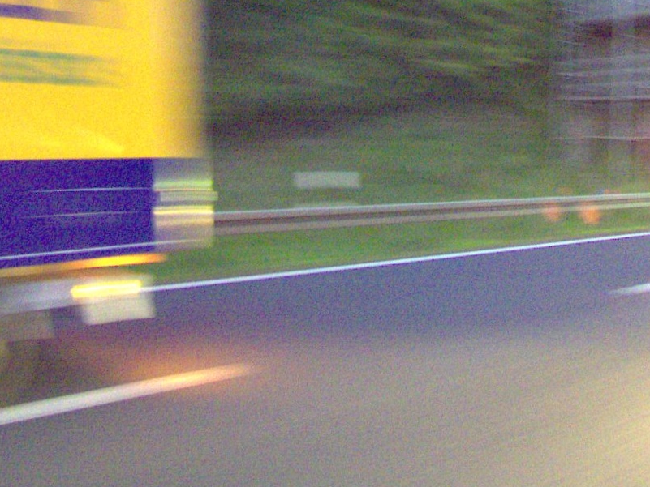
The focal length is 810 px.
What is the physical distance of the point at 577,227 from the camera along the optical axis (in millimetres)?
16428

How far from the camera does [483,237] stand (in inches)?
598

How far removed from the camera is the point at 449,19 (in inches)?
1038

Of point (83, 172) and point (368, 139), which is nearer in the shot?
point (83, 172)

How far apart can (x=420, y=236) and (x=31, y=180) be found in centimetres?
1018

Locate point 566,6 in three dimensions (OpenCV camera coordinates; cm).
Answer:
(918, -865, 2986)

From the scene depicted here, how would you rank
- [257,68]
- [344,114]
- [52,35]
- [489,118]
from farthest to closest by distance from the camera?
[489,118] → [344,114] → [257,68] → [52,35]

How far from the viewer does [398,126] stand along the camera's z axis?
70.8 feet

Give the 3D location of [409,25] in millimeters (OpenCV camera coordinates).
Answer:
(2537, -6268, 23542)

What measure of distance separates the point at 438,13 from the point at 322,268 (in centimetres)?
1471

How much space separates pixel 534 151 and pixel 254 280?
16412 millimetres

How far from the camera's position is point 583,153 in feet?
86.1

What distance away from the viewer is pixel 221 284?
944 cm

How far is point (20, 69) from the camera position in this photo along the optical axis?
4.64 m

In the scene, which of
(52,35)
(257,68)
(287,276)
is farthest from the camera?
(257,68)

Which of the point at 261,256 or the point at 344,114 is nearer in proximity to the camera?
the point at 261,256

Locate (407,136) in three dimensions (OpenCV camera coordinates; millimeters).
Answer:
(2206, -2758, 21302)

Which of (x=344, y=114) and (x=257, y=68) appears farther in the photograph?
(x=344, y=114)

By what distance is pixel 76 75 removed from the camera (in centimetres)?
484

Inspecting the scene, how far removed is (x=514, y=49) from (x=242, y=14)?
923 centimetres

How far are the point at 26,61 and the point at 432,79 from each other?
19611 mm

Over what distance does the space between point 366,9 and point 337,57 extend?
296 cm

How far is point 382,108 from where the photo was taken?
865 inches
